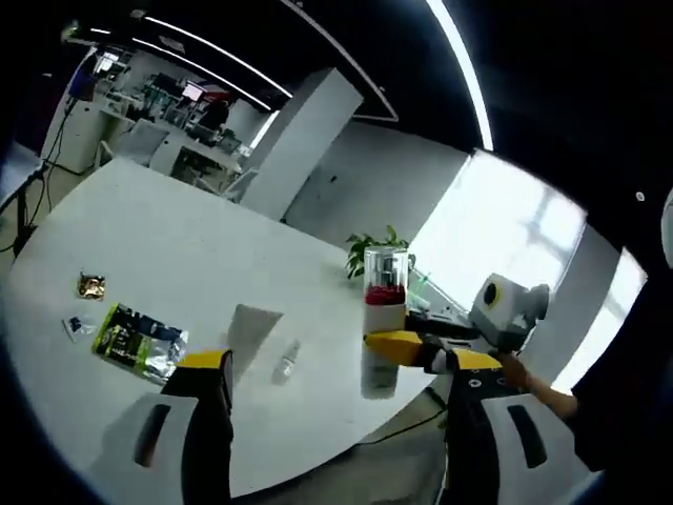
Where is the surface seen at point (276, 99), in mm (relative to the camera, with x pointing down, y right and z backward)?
(-4245, -1797, -4925)

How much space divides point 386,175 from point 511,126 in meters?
1.984

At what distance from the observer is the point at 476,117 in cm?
162.2

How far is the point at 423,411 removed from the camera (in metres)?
1.691

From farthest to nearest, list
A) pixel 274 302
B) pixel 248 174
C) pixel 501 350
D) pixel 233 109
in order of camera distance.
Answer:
pixel 233 109 > pixel 248 174 > pixel 274 302 > pixel 501 350

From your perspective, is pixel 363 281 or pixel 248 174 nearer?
pixel 363 281

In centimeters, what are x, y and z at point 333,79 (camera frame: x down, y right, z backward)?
(-248.2, -10.0, -248.7)

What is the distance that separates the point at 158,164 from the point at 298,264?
195.9cm

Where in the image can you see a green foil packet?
(137,341)

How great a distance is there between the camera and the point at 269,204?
307.8 cm

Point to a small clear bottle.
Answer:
(287,361)

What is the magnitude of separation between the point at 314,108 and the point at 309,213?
1.845 metres

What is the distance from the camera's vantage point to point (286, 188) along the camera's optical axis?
121.85 inches

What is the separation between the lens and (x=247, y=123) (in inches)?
194.53

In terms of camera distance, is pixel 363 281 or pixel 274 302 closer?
pixel 274 302

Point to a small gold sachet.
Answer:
(92,285)

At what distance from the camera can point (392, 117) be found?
124.50 inches

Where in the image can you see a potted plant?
(360, 256)

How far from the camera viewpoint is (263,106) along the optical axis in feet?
16.297

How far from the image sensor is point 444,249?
2.447 metres

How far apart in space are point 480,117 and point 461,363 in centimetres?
244.7
